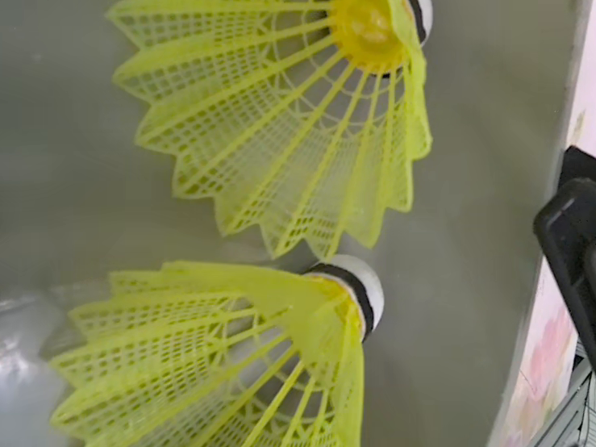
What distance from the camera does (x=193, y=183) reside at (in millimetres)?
132

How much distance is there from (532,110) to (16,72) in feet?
0.385

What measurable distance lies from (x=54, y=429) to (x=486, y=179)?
116 mm

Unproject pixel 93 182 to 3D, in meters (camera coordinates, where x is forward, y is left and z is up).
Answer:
(0.121, 0.038, 0.008)

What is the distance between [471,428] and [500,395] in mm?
12

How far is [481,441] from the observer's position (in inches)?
6.05

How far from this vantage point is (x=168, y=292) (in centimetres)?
13.6

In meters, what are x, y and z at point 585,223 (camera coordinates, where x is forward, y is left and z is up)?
(0.110, -0.064, 0.000)

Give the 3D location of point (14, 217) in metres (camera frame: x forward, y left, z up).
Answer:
(0.114, 0.048, 0.002)

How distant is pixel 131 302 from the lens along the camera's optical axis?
13.2 centimetres

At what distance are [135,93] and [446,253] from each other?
93 millimetres

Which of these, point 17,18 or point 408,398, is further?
point 408,398

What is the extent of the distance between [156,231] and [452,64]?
92mm

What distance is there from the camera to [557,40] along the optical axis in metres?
0.136

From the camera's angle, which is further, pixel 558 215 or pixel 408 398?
pixel 408 398

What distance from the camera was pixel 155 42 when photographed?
0.119 meters

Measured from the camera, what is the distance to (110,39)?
115mm

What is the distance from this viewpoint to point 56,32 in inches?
4.31

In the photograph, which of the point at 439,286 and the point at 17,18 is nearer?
the point at 17,18

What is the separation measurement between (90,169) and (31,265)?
0.062 ft

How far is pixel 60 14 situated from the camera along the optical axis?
109 mm
